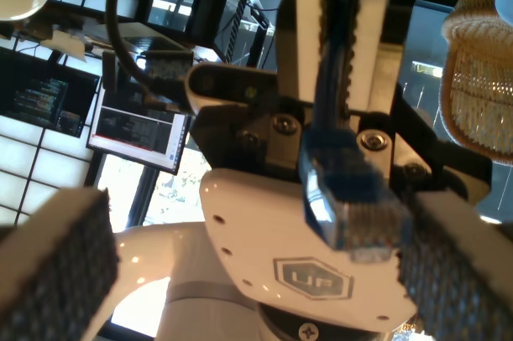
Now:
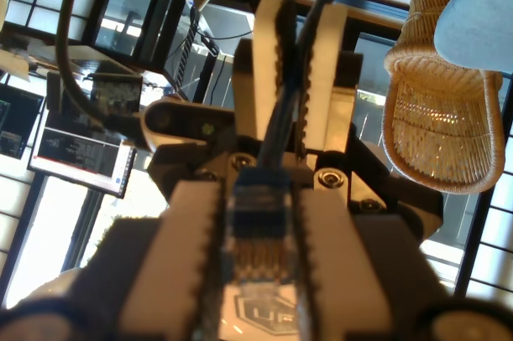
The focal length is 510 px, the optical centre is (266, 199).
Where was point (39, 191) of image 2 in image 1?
[98, 169]
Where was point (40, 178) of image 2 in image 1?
[99, 156]
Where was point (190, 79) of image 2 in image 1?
[240, 55]
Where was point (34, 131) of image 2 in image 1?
[92, 110]
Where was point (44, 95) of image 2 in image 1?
[100, 75]
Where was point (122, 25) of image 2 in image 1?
[173, 5]
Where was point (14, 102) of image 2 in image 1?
[72, 82]
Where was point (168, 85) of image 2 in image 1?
[218, 59]
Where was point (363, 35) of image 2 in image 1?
[419, 3]
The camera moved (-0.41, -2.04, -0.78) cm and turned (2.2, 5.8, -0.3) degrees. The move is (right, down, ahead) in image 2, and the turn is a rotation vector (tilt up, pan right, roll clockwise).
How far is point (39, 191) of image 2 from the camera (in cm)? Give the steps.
In image 1: (98, 169)
Lens distortion: small
With the camera's turn undone = (98, 169) rotated by (-2.2, -5.8, 0.3) degrees = (39, 187)
Disparity in y = 187 − 191 = -4 px, too small to triangulate
Estimated depth ≈ 221.7 cm
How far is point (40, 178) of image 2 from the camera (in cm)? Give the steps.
In image 1: (99, 156)
Lens distortion: small
With the camera's turn undone = (99, 156) rotated by (-2.2, -5.8, 0.3) degrees = (40, 173)
Disparity in y = 173 − 178 = -5 px, too small to triangulate
Estimated depth ≈ 221.8 cm
